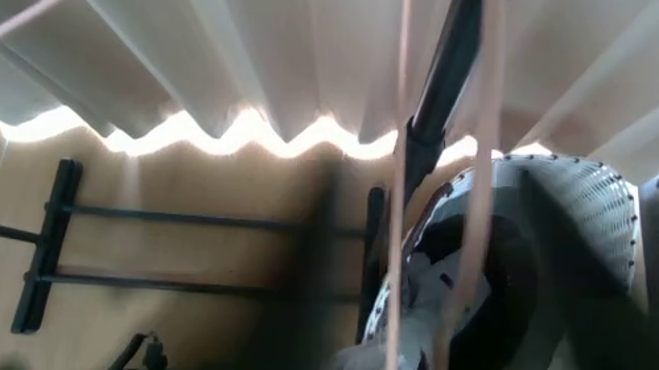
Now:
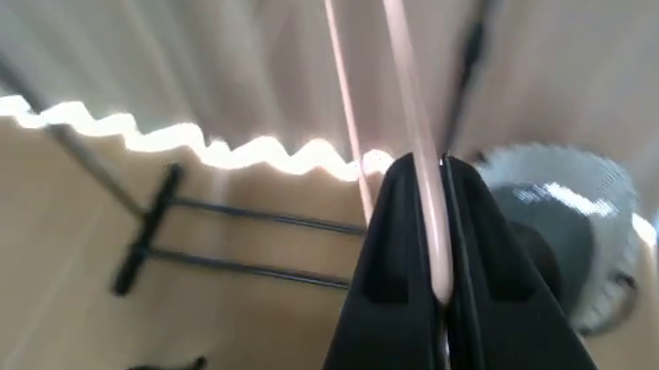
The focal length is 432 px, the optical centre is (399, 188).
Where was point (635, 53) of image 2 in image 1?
[653, 14]
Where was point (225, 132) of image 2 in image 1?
[122, 117]
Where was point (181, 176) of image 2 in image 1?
[81, 174]
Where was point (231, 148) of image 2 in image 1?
[134, 136]
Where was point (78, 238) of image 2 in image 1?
out of view
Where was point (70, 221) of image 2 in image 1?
out of view
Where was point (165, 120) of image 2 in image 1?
[31, 111]
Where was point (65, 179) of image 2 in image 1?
out of view
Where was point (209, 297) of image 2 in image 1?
[139, 322]
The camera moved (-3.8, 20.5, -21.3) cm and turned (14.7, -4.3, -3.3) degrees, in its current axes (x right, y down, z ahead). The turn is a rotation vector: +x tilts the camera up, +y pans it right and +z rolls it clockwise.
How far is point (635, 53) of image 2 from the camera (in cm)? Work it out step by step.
Match in image 1: (653, 14)
Lens distortion: small
Corrected for the turn = (653, 14) rotated by (-14.7, 4.3, 3.3) degrees = (687, 143)
Shift in y = 143 - 53 = 90 px
Pixels from centre = 143 - 188 = -45 px
Depth = (focal length * move down - pixels from centre * move ahead) / shift = (432 * 20.5 - (-45) * (-21.3)) / 90 = (8856 - 958.5) / 90 = 7897.5 / 90 = 87.8 cm
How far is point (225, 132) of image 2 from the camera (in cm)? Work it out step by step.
Match in image 1: (122, 117)
Lens distortion: small
Corrected for the turn = (122, 117) rotated by (-14.7, 4.3, 3.3) degrees = (170, 215)
Shift in y = 215 - 132 = 83 px
Pixels from centre = 215 - 188 = 27 px
Depth = (focal length * move down - pixels from centre * move ahead) / shift = (432 * 20.5 - 27 * (-21.3)) / 83 = (8856 - (-575.1)) / 83 = 9431.1 / 83 = 113.6 cm
